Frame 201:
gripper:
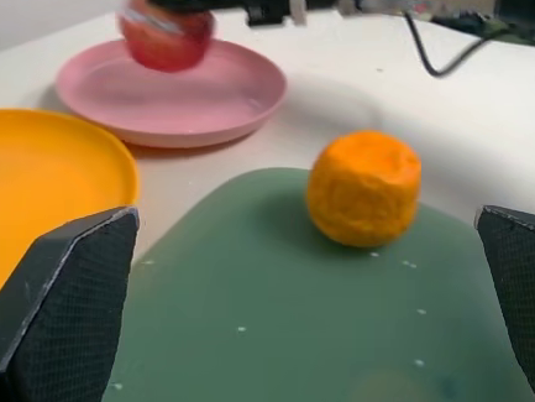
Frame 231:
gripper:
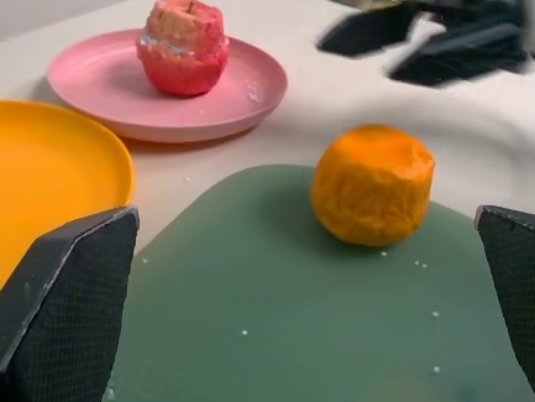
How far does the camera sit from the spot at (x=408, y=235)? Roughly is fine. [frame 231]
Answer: 27 cm
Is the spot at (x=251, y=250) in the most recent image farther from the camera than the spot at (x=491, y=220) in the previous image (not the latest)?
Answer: yep
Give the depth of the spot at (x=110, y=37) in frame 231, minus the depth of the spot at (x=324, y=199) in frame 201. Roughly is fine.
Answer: 17 cm
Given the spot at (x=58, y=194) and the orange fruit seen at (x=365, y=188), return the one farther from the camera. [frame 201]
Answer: the spot at (x=58, y=194)
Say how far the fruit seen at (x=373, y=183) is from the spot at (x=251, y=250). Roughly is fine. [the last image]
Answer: 8 cm
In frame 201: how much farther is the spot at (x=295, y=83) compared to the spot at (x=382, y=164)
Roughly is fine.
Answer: 21 cm
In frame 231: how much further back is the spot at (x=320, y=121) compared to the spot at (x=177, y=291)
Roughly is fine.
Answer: 16 cm
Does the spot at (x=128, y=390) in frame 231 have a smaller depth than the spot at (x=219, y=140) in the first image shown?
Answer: yep
